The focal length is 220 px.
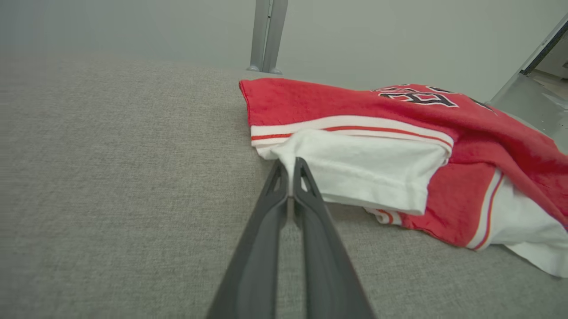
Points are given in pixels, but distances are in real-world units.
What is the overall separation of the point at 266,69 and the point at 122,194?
574 mm

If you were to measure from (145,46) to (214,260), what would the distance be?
0.609 metres

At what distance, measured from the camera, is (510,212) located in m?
0.160

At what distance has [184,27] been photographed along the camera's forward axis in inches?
20.49

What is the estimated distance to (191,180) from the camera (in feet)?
0.497

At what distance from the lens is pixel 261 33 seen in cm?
56.5

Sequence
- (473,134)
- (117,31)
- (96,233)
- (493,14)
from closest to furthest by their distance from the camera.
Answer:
(96,233), (473,134), (117,31), (493,14)

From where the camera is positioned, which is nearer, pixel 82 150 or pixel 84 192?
pixel 84 192

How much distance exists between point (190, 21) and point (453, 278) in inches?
25.37

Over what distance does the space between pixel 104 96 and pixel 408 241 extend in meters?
0.287

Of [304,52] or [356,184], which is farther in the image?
[304,52]

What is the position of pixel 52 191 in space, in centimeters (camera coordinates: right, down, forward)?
(-14.3, 2.4, 12.6)

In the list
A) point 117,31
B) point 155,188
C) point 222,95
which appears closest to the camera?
point 155,188

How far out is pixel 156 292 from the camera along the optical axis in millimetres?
104

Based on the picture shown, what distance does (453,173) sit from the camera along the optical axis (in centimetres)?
16.4

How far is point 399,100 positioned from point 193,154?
7.00 inches

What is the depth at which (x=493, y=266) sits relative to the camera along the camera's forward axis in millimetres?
153

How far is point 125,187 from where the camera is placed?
139 mm

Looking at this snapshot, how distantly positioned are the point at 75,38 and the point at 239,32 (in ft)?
1.276

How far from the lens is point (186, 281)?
0.362 ft

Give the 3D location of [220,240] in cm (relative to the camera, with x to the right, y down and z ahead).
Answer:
(-3.7, 5.3, 12.8)

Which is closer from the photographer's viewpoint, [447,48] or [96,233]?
[96,233]

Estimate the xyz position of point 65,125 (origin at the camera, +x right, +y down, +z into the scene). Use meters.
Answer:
(-0.173, -0.021, 0.164)
